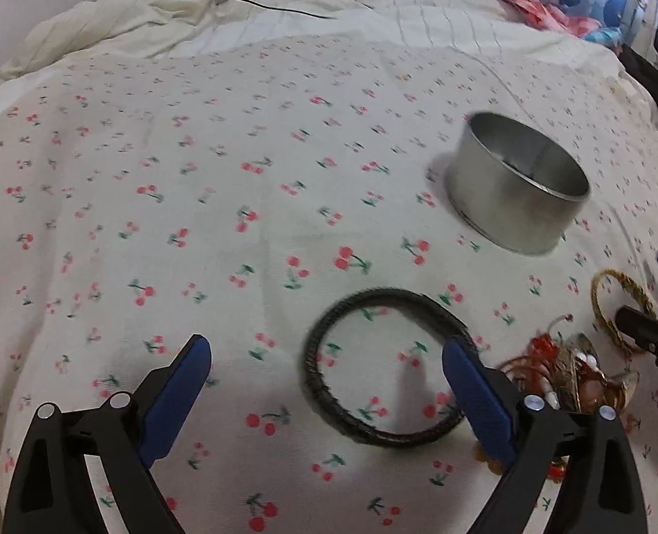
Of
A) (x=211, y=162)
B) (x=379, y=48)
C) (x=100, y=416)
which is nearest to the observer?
(x=100, y=416)

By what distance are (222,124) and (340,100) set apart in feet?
0.349

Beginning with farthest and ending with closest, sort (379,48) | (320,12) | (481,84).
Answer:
(320,12), (379,48), (481,84)

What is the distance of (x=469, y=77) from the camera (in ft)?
0.991

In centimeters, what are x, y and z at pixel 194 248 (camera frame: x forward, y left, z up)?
(16.3, 7.8, 1.0)

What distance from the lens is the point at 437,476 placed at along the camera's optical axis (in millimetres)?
99

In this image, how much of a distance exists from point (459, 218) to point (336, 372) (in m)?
0.119

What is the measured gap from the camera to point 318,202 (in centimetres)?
17.4

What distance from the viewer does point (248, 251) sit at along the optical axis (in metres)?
0.161

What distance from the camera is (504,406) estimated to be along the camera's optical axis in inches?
2.63

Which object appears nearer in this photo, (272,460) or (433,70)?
(272,460)

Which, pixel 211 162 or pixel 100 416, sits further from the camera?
pixel 211 162

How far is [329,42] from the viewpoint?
353 millimetres

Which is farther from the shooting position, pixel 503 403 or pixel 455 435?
pixel 455 435

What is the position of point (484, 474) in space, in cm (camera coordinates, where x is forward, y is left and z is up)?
(9.7, -6.9, -9.3)

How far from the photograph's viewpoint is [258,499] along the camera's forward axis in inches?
3.64

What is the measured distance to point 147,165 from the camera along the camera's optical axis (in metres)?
0.184

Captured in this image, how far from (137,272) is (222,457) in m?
0.111

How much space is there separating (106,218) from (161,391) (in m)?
0.158

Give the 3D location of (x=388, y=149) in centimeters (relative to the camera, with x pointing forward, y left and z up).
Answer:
(21.0, -4.5, 8.8)

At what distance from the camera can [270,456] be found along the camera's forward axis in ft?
0.349

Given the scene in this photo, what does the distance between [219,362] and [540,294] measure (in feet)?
0.588

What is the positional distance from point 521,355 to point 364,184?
13.7 centimetres
